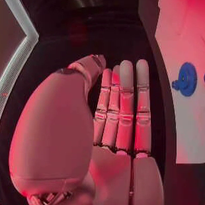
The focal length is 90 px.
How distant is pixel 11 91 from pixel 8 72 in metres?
0.239

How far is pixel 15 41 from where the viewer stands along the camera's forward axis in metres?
0.817

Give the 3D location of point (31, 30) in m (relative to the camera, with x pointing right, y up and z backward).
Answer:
(-1.217, 1.040, -1.031)

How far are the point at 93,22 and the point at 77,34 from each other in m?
0.264

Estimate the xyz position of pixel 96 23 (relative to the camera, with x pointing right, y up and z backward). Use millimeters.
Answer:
(-39, 821, -989)

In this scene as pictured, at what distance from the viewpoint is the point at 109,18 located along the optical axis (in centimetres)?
93.6

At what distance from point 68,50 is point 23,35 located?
3.264 feet

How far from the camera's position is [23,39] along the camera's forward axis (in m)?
0.940

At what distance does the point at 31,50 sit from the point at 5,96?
79.2cm

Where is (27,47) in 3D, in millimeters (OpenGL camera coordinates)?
(-1241, 741, -1016)

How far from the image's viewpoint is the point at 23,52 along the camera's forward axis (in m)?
0.975

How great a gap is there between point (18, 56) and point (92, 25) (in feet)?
4.015

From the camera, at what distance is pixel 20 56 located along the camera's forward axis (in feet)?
3.061

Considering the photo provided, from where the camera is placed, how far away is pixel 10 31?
0.678m

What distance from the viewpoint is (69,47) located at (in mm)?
937

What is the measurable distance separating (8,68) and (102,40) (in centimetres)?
139.2

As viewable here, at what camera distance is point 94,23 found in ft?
3.261

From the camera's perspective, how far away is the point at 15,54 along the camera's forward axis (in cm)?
84.8
